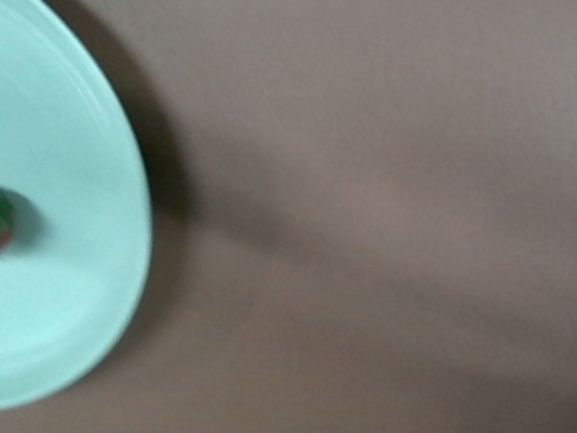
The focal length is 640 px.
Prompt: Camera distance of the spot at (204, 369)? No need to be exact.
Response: 31 cm

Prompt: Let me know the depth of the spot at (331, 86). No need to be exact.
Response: 26 cm

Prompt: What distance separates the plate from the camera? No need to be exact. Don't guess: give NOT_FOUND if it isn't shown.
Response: 30 cm

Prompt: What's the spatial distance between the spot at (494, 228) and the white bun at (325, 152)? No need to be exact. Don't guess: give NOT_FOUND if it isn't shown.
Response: NOT_FOUND

